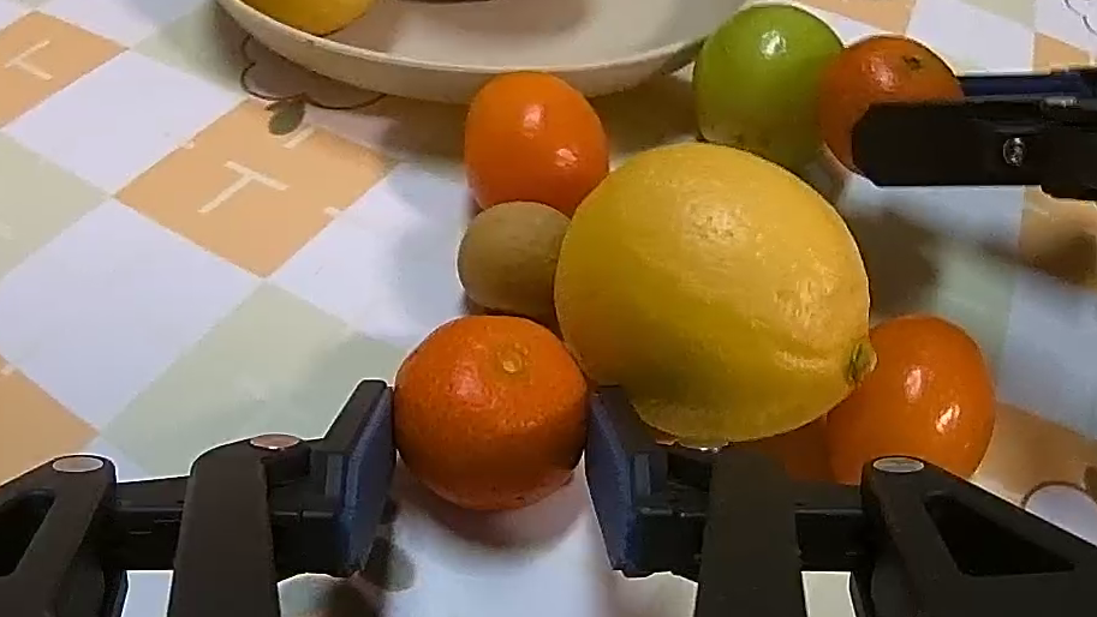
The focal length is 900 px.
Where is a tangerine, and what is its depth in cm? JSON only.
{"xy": [489, 411], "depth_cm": 13.9}
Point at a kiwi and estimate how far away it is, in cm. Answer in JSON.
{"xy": [507, 258], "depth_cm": 18.8}
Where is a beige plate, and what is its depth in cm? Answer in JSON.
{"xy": [661, 6], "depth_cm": 31.1}
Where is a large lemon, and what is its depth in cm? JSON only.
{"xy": [715, 294], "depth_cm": 13.7}
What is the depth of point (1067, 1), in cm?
36.1
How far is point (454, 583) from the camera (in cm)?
15.2
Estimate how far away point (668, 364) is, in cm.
14.0
